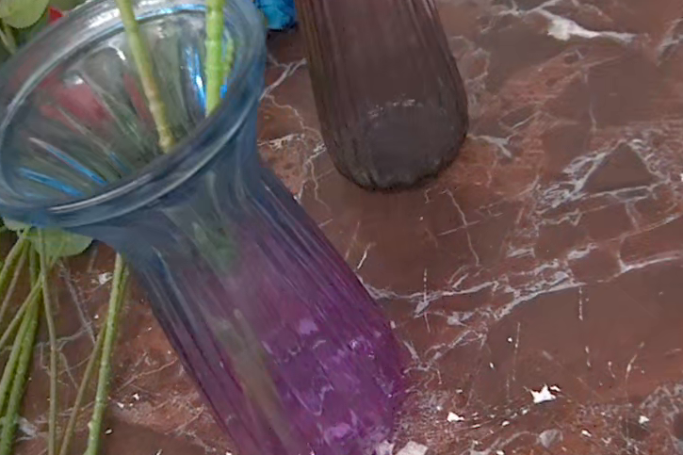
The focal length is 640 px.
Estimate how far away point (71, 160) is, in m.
0.227
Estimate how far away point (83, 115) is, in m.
0.232
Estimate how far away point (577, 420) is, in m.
0.337
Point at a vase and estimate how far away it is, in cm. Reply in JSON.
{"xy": [267, 313], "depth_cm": 25.1}
